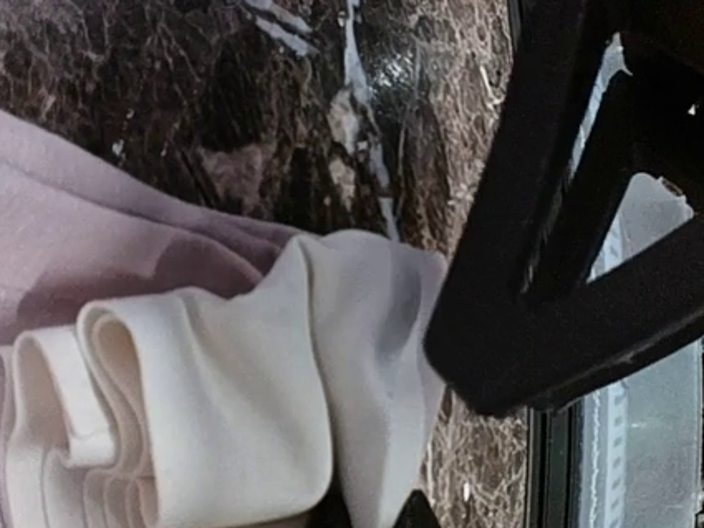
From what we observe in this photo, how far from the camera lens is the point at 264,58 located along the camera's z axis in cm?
10.6

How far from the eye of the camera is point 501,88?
19.4 cm

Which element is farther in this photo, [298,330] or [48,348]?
[298,330]

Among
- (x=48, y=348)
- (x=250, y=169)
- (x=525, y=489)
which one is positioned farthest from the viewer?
(x=525, y=489)

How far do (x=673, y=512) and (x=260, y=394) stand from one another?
0.478m

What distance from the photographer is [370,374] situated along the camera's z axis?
8.8 centimetres

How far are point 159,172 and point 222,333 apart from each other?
0.101 ft

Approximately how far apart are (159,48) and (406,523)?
86 millimetres

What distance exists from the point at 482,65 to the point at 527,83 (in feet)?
0.374

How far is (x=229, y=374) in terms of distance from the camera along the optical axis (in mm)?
71

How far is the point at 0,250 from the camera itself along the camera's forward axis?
0.061 meters

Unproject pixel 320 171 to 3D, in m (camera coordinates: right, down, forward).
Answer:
(-0.007, -0.019, 0.116)

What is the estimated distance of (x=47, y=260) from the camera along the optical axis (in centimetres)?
6.6

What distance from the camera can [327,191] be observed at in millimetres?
117

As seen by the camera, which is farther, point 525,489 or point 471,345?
point 525,489

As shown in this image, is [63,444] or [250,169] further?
[250,169]

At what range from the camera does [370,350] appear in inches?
3.54

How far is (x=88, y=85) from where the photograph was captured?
3.04 inches

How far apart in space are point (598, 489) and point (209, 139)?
0.229 m

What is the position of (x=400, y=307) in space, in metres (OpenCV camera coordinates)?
(0.008, 0.007, 0.097)

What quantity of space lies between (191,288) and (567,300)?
0.166 ft

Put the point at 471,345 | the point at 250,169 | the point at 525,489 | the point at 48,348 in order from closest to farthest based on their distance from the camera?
the point at 48,348 < the point at 471,345 < the point at 250,169 < the point at 525,489

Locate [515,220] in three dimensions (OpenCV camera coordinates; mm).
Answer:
(23, -6, 79)
